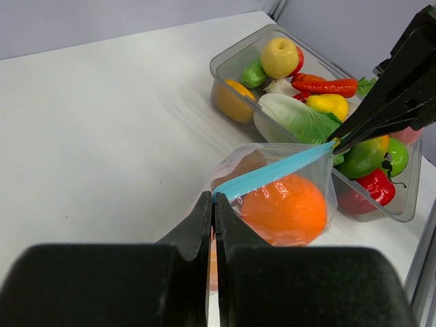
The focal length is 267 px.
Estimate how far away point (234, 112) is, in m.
0.484
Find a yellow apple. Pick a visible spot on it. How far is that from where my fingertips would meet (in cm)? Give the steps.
Where the fingertips would meet: pixel (215, 200), depth ~ 14.9 cm
Yellow apple: pixel (279, 57), depth ~ 50.3 cm
Ahead = object depth - fingertip depth = 50.3 - 14.9 = 35.4 cm
Right of the fingertips ~ 11.7 cm
Down from the fingertips ~ -22.7 cm
Straight-line distance = sqrt(ahead**2 + right**2 + down**2) = sqrt(35.4**2 + 11.7**2 + (-22.7)**2) = 43.7 cm
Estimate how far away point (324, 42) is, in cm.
81.5
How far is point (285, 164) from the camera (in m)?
0.191
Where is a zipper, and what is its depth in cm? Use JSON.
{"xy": [272, 174], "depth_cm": 17.7}
